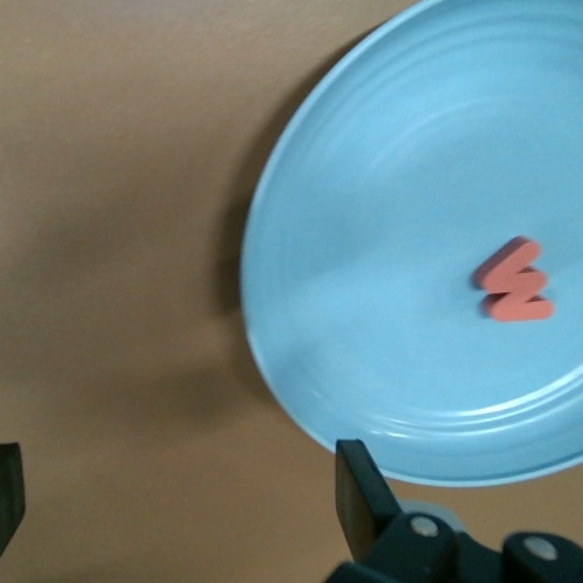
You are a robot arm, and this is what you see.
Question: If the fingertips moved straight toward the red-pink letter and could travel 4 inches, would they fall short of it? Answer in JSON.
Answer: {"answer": true}

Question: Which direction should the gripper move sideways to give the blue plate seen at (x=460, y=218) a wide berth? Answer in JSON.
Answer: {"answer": "left"}

